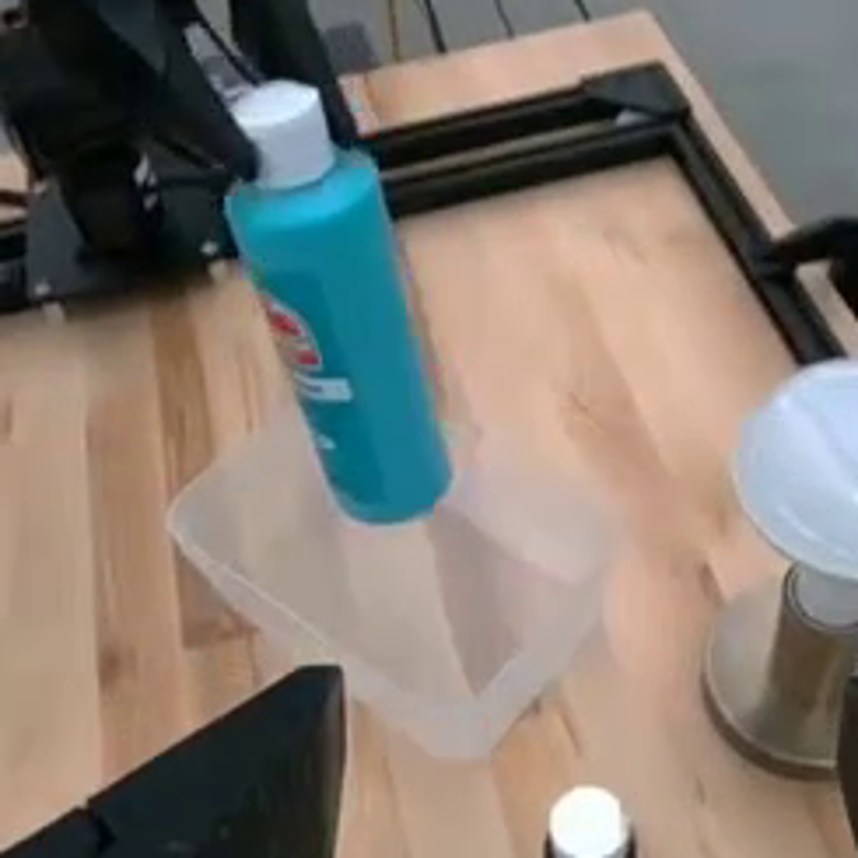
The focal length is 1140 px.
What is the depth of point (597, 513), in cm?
55.2
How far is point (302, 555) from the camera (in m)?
0.59
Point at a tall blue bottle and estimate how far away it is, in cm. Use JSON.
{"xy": [306, 215], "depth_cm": 34.0}
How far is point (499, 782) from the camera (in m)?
0.51
